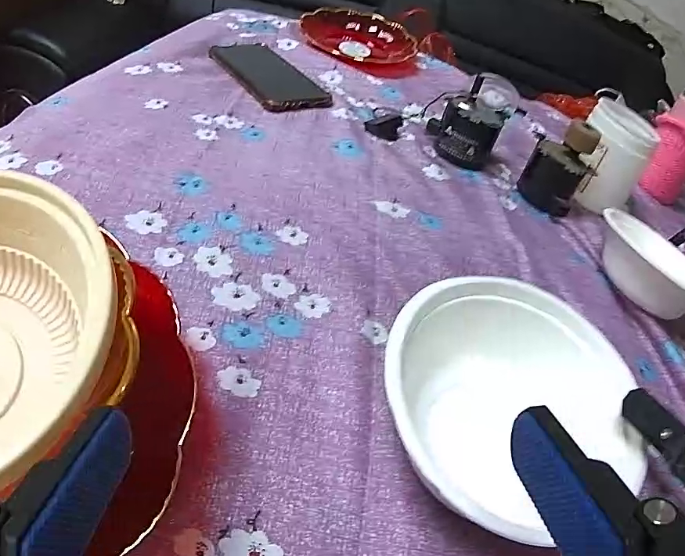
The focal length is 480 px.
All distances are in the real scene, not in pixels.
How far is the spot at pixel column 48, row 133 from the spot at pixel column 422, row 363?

I get 32.9 centimetres.

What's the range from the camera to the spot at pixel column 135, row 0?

I'd say 126.3 centimetres.

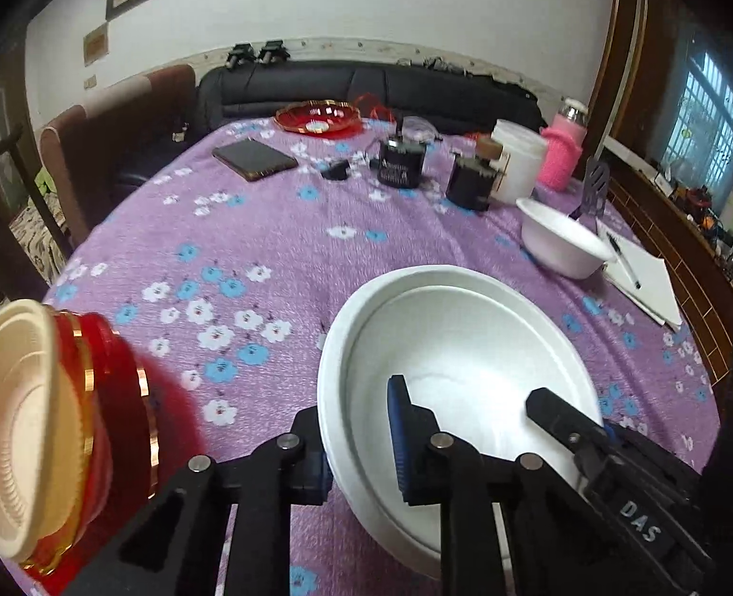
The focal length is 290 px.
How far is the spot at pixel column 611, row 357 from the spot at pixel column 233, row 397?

I get 33.0 centimetres.

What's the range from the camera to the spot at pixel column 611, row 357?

I'd say 21.1 centimetres.

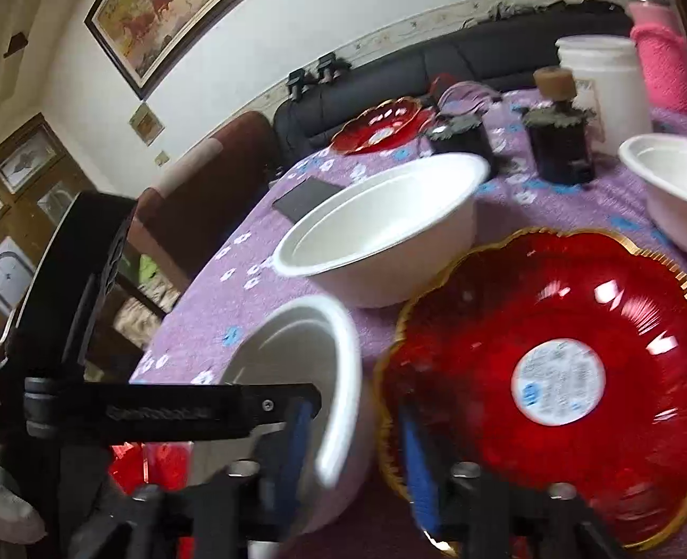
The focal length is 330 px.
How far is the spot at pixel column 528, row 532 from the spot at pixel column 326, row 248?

I get 22.6 centimetres.

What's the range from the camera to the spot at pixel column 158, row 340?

I'd say 36.3 centimetres.

